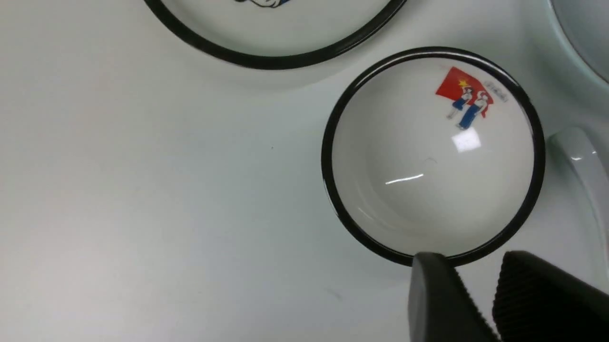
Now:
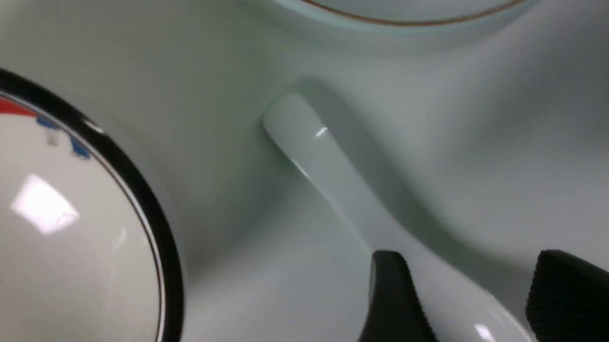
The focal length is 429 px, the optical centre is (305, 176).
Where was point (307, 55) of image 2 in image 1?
[593, 109]
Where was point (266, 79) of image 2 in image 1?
[567, 116]
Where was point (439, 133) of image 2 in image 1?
out of view
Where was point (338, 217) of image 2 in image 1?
[590, 207]
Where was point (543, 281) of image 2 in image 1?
on the gripper
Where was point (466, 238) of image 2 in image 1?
out of view
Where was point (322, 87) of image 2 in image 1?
[598, 128]
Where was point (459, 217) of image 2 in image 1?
out of view
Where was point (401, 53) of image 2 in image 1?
out of view
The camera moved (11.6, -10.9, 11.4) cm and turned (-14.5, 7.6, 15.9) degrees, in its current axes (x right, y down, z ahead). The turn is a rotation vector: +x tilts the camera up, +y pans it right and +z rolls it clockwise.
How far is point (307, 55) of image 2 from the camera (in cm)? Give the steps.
Match in image 1: (593, 109)
Lens distortion: small
Without the rotation = (593, 109) rotated by (14.5, -7.6, -15.9) degrees = (496, -71)
Disparity in x = 496 - 307 = 189 px
Pixels from centre = 496 - 305 = 191 px
Depth = (focal length * move right - pixels from centre * move ahead) / disparity = (429 * 11.6 - 191 * 11.4) / 189 = (4976.4 - 2177.4) / 189 = 2799 / 189 = 14.8 cm
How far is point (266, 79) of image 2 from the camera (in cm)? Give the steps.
Match in image 1: (567, 116)
Lens distortion: small
Without the rotation = (567, 116) rotated by (14.5, -7.6, -15.9) degrees = (473, -57)
Disparity in x = 473 - 266 = 207 px
Pixels from centre = 473 - 305 = 168 px
Depth = (focal length * move right - pixels from centre * move ahead) / disparity = (429 * 11.6 - 168 * 11.4) / 207 = (4976.4 - 1915.2) / 207 = 3061.2 / 207 = 14.8 cm
